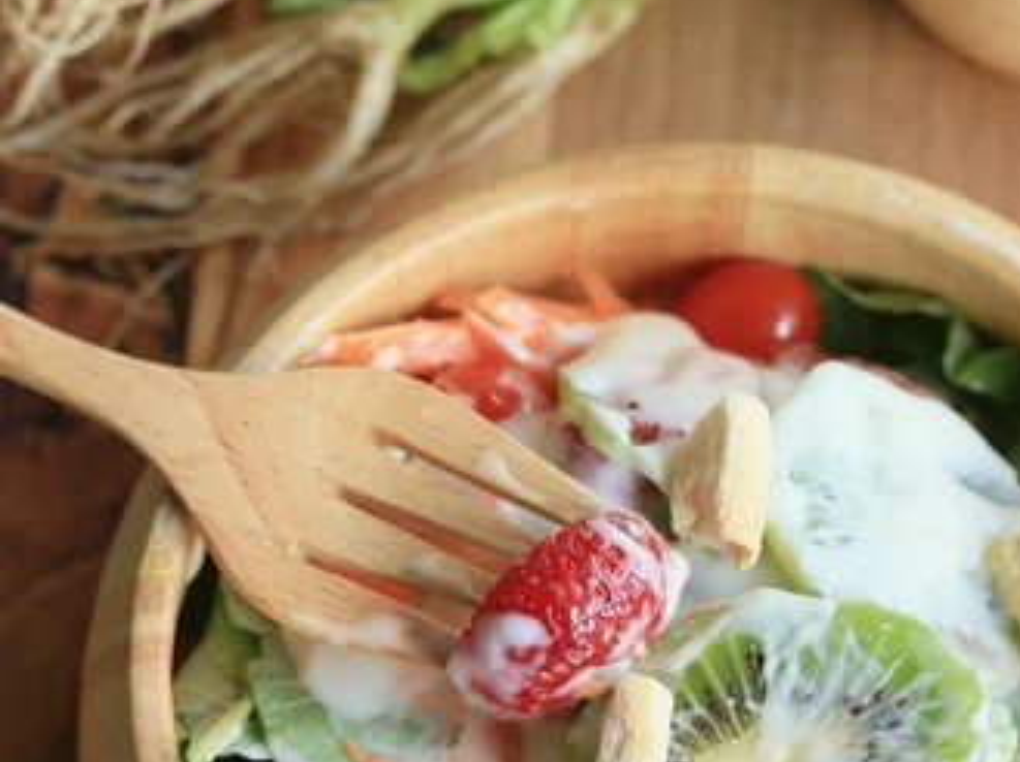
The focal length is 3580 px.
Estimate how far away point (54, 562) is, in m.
0.508
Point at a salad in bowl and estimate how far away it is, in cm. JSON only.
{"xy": [723, 723], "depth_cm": 42.5}
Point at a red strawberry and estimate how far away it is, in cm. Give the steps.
Location: (568, 614)
Edge pixels: (466, 695), (661, 540)
Size in the image = √((661 − 466)² + (695 − 540)²) = 249 px
Physical size ≈ 2.9 cm
Distance from the camera = focal length × physical size / size in the image = 3580 × 2.9 / 249 = 41.7 cm
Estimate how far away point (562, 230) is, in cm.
47.3
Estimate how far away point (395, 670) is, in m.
0.441
